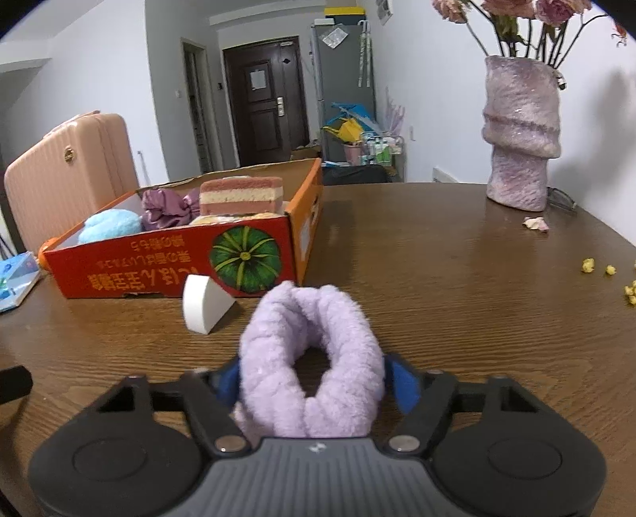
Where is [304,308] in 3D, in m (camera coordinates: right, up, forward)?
(-0.007, -0.010, 0.146)

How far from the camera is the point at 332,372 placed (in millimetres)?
107

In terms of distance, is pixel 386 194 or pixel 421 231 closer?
pixel 421 231

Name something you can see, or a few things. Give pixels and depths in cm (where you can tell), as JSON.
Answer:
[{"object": "white wedge sponge", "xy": [204, 304], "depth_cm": 20.3}, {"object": "fluffy lilac headband", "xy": [310, 358]}, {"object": "lilac vase", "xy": [521, 135], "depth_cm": 30.0}]

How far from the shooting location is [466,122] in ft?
2.824

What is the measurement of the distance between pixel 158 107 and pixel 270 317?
9.516 feet

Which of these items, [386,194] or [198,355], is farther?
[386,194]

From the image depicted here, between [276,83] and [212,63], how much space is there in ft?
3.471

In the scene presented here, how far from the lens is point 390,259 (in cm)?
27.4

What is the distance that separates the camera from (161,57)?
188.7 centimetres

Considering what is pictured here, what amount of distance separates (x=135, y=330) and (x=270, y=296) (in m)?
0.156

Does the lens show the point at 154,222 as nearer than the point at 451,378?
No

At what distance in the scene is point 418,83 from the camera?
4.018ft

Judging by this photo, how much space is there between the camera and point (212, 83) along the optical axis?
3157mm

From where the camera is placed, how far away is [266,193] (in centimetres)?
24.8

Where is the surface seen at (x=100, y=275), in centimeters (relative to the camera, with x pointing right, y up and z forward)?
(-22.7, 1.2, 24.5)

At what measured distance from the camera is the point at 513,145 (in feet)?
1.039

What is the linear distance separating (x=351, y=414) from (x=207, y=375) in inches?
2.06
